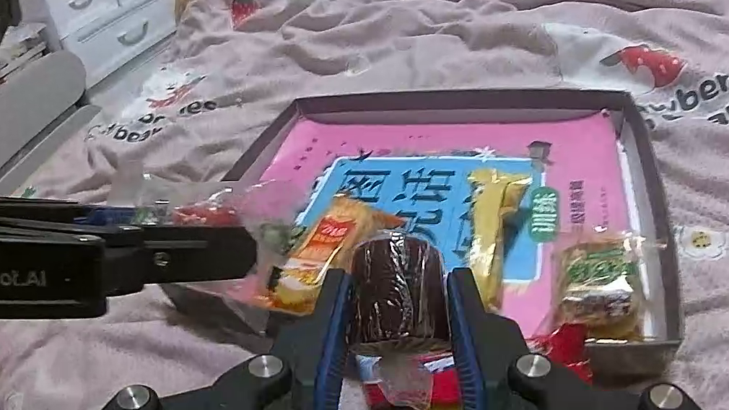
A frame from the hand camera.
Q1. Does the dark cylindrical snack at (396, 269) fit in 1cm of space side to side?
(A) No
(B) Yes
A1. (A)

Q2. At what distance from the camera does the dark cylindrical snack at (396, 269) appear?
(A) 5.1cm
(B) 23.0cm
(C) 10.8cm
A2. (C)

